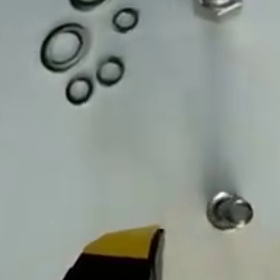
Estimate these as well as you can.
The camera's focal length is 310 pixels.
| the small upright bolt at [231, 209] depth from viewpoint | 14.8 cm |
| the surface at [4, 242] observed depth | 17.0 cm |
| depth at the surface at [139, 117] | 17.0 cm |
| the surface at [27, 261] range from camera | 16.4 cm |
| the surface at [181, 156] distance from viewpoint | 16.0 cm |
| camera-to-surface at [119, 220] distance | 15.9 cm |
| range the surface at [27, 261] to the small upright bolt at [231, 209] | 12.0 cm |
